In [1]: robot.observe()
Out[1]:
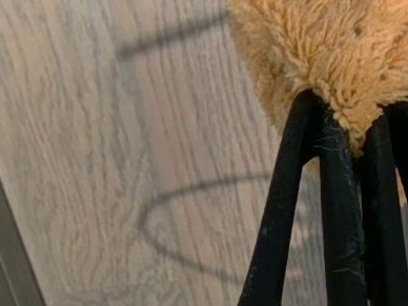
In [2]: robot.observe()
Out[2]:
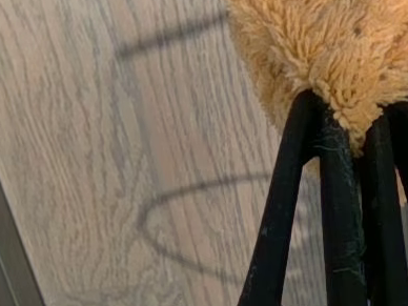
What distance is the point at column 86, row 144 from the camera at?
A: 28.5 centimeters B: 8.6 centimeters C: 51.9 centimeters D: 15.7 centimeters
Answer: C
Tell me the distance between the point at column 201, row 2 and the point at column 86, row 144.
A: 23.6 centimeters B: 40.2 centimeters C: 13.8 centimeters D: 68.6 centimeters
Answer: C
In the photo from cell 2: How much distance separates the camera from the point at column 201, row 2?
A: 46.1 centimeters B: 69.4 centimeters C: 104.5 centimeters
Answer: A
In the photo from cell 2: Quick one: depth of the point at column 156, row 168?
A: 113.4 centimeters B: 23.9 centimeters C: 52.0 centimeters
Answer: C
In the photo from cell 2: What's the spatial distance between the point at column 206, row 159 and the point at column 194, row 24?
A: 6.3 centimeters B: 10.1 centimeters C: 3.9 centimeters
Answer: B
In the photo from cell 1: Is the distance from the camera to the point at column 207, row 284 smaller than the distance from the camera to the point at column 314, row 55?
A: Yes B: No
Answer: B
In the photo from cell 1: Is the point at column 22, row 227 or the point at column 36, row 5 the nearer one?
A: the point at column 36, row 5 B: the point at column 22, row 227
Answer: A
